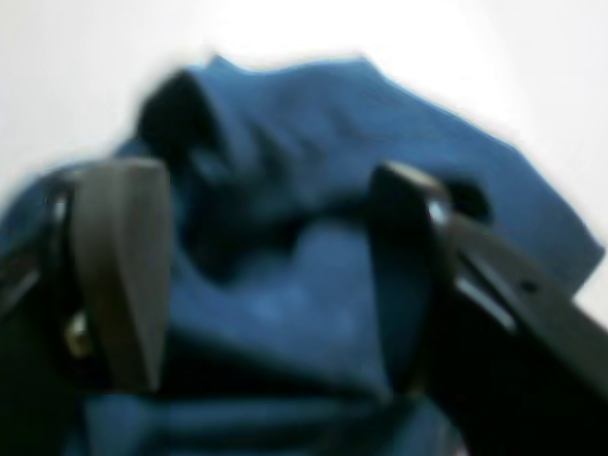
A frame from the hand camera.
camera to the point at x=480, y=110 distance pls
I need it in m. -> 0.26m
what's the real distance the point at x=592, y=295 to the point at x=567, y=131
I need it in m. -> 0.08m
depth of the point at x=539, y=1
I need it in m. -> 0.29m
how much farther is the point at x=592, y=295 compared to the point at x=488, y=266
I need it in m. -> 0.14m
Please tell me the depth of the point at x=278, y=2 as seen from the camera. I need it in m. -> 0.29m
